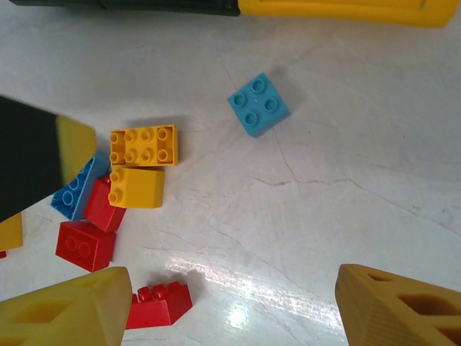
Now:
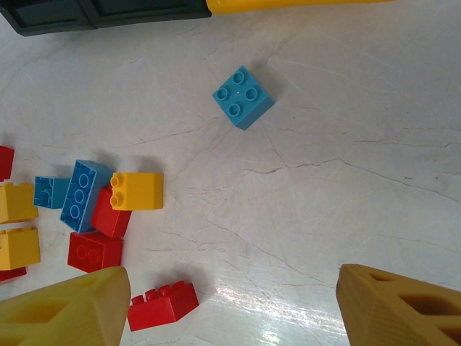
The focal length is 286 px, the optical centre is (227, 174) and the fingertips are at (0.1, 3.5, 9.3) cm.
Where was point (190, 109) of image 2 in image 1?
[200, 108]
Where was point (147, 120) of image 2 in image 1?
[151, 113]
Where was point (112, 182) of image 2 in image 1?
[112, 177]
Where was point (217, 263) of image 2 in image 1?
[215, 268]
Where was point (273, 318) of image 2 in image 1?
[267, 326]
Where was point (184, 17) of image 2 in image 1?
[209, 12]
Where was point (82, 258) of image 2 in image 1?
[72, 250]
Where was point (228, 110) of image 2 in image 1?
[244, 118]
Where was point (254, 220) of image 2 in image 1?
[257, 230]
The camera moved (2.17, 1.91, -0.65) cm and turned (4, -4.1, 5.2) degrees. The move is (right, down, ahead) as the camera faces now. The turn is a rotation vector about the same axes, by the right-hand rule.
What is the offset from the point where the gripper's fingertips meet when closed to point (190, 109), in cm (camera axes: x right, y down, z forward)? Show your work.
Same point in image 1: (200, 108)
Lens distortion: small
Without the rotation = (200, 108) rotated by (-4, 4.1, -5.2) degrees = (216, 131)
Shift in x = 216 - 190 = 26 px
Pixels from centre = 216 - 227 = -11 px
Depth = (focal length * move right - pixels from centre * move ahead) / shift = (286 * 2.17 - (-11) * (-0.65)) / 26 = (620.62 - 7.15) / 26 = 613.47 / 26 = 23.6 cm
Right of the camera = (x - centre x) * depth / focal length = (190 - 227) * 23.6 / 286 = -3.1 cm
Down from the camera = (y - centre y) * depth / focal length = (109 - 174) * 23.6 / 286 = -5.4 cm
From the fingertips = (right, down, depth) - fingertips = (-3.1, -5.4, 23.6) - (0.1, 3.5, 9.3) = (-3.2, -8.9, 14.3) cm
If I closed now, would that point be between the fingertips? no
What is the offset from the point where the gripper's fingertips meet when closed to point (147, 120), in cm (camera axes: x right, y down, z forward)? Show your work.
Same point in image 1: (151, 113)
Lens distortion: small
Without the rotation = (151, 113) rotated by (-4, 4.1, -5.2) degrees = (169, 140)
Shift in x = 169 - 147 = 22 px
Pixels from centre = 169 - 227 = -58 px
Depth = (focal length * move right - pixels from centre * move ahead) / shift = (286 * 2.17 - (-58) * (-0.65)) / 22 = (620.62 - 37.7) / 22 = 582.92 / 22 = 26.5 cm
Right of the camera = (x - centre x) * depth / focal length = (147 - 227) * 26.5 / 286 = -7.4 cm
Down from the camera = (y - centre y) * depth / focal length = (120 - 174) * 26.5 / 286 = -5.0 cm
From the fingertips = (right, down, depth) - fingertips = (-7.4, -5.0, 26.5) - (0.1, 3.5, 9.3) = (-7.5, -8.5, 17.2) cm
If I closed now, would that point be between the fingertips? no
